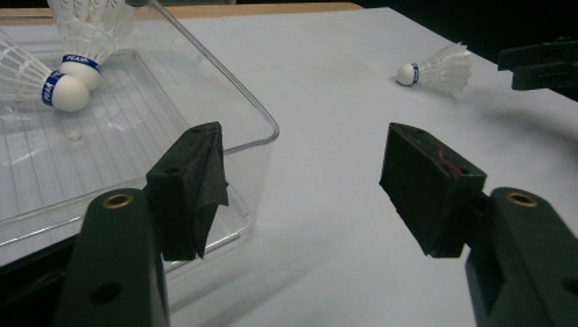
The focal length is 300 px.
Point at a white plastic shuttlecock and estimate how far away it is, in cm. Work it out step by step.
Location: (442, 72)
Opposite edges: (430, 58), (444, 92)
Size in pixels = √((444 − 430)² + (92 − 58)²) = 37 px
Actual size ≈ 4.6 cm
Distance = focal length × actual size / size in pixels = 300 × 4.6 / 37 = 37.3 cm
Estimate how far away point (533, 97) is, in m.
0.434
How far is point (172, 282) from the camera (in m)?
0.150
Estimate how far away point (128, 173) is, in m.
0.193
